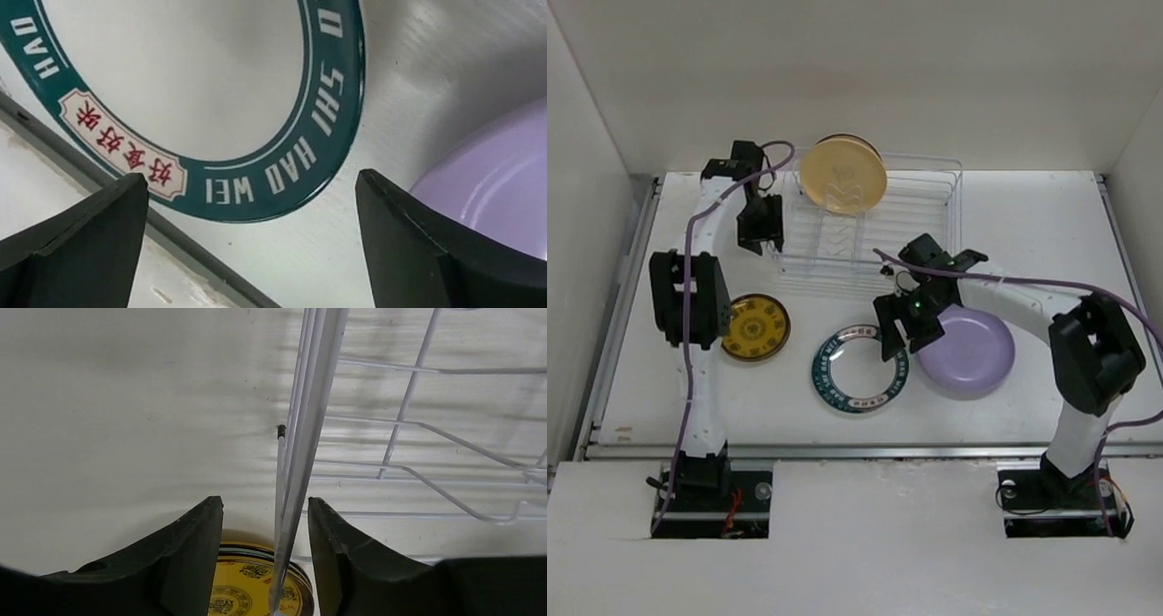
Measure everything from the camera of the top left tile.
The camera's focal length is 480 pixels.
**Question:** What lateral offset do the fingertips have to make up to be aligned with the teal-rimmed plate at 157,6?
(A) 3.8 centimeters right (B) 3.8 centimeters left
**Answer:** B

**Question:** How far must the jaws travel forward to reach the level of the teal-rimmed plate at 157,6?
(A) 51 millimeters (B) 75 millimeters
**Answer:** B

